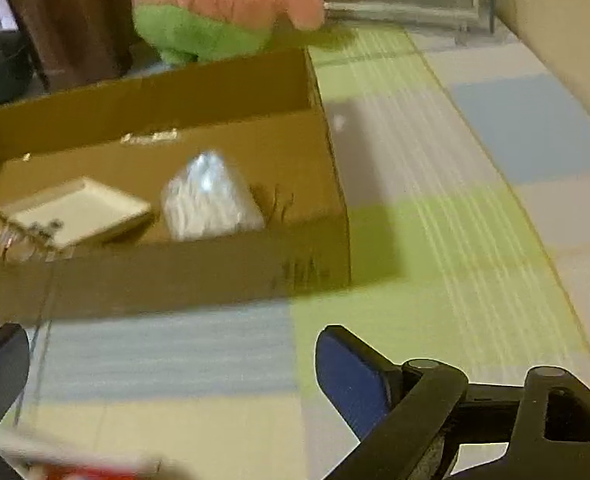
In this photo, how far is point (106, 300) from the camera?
351 millimetres

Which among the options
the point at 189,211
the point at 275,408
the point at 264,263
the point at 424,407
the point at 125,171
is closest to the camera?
the point at 424,407

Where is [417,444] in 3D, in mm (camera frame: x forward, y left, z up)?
(75, -18, -28)

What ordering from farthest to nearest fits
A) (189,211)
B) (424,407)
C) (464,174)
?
(464,174) > (189,211) > (424,407)

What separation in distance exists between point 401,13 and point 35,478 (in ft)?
1.819

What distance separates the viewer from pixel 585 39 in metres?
0.443

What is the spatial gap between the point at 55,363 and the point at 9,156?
26.4cm

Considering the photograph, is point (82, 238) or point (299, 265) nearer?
point (299, 265)

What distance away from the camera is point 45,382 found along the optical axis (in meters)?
0.334

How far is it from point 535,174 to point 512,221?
5.8 centimetres

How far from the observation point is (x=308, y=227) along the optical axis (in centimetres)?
32.2

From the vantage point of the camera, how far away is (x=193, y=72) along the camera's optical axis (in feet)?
1.557

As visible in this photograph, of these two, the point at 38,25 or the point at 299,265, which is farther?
the point at 38,25

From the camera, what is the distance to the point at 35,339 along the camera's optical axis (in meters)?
0.358

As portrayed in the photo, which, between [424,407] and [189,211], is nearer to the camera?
[424,407]

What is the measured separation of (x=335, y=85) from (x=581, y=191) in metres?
0.254

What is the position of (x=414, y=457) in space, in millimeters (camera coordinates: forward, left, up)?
(72, -17, -28)

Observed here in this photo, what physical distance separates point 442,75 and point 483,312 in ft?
0.906

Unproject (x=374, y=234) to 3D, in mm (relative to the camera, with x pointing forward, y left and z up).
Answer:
(397, -55, 4)

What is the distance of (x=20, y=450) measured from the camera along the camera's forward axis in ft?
0.867

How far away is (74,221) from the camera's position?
41.8 centimetres

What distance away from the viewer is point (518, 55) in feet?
1.772

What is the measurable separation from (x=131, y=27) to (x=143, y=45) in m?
0.044
